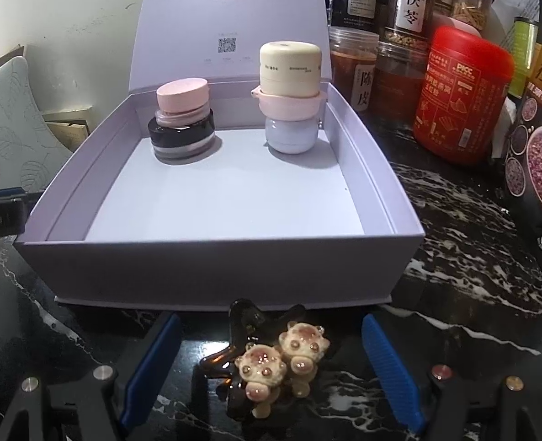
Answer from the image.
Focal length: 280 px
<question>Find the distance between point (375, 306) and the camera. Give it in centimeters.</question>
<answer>15.3 centimeters</answer>
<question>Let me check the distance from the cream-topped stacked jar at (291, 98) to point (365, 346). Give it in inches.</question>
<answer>7.5 inches</answer>
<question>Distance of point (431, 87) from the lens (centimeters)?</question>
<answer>24.9 centimeters</answer>
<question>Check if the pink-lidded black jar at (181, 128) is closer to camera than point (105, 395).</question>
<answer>no</answer>
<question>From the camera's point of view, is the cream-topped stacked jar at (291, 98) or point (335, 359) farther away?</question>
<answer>the cream-topped stacked jar at (291, 98)</answer>
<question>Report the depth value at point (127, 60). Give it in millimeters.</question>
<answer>539 millimeters</answer>
